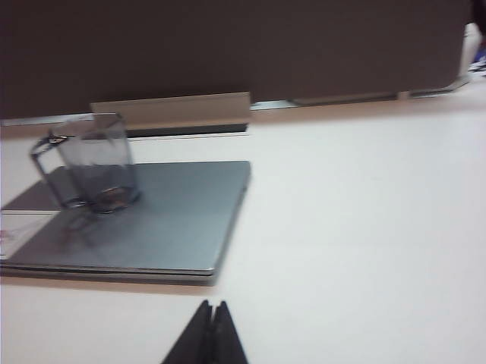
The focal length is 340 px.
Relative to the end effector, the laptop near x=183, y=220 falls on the left.
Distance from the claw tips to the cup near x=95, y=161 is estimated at 33.9 cm.
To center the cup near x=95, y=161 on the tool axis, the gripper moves 16.7 cm to the left and 10.2 cm down.
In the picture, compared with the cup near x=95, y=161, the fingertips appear lower.
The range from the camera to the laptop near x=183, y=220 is 38.8 cm.
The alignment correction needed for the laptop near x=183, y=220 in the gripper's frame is 6.8 cm to the left and 15.9 cm down.
